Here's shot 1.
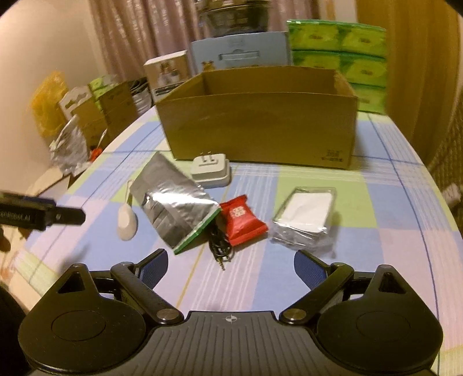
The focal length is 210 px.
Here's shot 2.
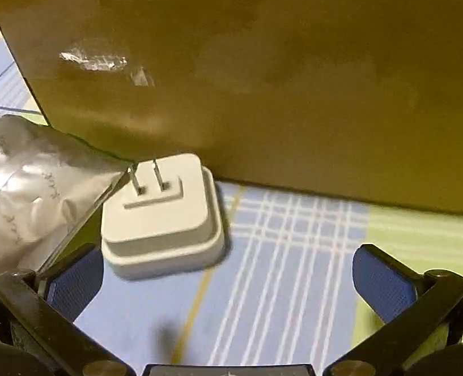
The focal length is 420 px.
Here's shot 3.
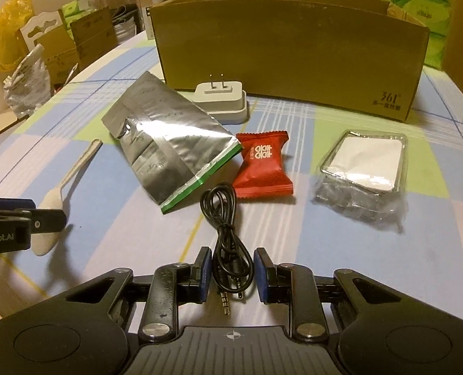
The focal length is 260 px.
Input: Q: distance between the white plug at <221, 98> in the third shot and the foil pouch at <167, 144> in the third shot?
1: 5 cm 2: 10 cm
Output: 2
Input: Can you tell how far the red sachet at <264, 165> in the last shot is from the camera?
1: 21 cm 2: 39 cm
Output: 1
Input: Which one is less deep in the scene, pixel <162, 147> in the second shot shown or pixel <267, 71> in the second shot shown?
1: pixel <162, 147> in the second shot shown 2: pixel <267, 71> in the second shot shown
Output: 2
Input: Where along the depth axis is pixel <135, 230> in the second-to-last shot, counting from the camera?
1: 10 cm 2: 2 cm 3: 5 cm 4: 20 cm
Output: 4
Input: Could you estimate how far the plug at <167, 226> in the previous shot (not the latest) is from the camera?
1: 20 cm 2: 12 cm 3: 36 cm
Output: 1
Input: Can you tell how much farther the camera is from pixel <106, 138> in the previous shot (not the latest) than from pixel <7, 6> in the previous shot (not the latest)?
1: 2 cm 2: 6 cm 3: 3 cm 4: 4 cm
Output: 2
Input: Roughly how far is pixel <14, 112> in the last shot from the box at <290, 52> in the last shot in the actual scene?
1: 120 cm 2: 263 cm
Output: 1
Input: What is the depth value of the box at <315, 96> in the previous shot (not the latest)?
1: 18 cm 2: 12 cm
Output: 1
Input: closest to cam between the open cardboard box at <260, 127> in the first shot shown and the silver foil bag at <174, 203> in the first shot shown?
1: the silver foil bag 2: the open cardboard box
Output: 1
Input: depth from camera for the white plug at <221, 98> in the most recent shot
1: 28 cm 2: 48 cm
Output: 1
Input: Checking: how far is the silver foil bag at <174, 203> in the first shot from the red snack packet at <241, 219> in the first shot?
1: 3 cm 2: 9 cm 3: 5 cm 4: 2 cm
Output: 2
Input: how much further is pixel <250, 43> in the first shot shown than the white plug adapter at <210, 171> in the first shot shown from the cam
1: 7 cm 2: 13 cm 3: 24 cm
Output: 2
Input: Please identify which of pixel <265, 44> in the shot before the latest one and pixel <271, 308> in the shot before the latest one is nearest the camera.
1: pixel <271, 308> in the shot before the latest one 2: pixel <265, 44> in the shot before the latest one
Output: 2
